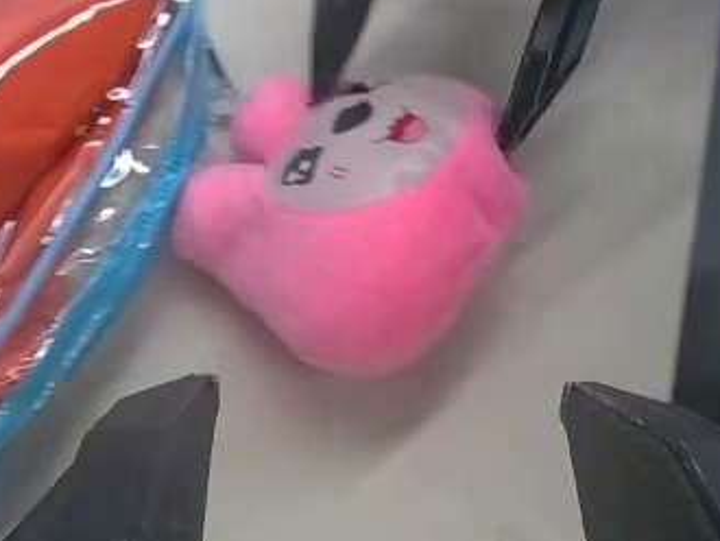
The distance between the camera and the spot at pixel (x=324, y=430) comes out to 234 mm.
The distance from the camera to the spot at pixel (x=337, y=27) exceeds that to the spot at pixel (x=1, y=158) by 37 mm.
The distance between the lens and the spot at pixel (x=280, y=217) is 229 mm.
